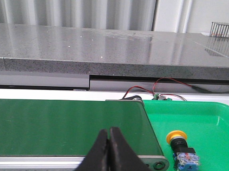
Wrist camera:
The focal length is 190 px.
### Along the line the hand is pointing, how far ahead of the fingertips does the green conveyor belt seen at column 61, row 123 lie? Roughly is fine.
About 18cm

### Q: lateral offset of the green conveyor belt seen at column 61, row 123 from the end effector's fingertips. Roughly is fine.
8cm to the left

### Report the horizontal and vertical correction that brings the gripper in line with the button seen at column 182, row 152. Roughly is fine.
12cm to the right; 14cm down

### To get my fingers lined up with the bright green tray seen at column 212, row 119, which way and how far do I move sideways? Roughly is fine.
24cm to the right

